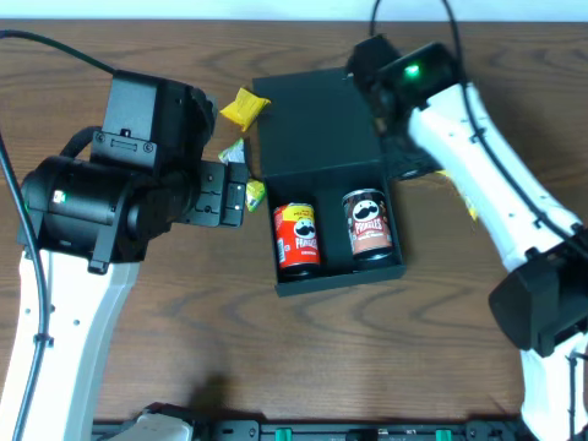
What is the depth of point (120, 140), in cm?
42.2
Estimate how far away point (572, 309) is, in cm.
51.7
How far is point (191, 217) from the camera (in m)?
0.56
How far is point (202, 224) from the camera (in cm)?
55.6
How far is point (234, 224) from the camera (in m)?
0.58
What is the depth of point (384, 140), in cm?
72.7
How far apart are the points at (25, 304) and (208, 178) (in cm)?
21.8
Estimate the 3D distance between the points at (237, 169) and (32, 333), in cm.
26.1
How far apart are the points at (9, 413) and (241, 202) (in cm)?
27.7
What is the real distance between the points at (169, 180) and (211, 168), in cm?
8.5
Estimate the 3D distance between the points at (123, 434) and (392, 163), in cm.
43.7
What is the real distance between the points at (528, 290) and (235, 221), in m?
0.29
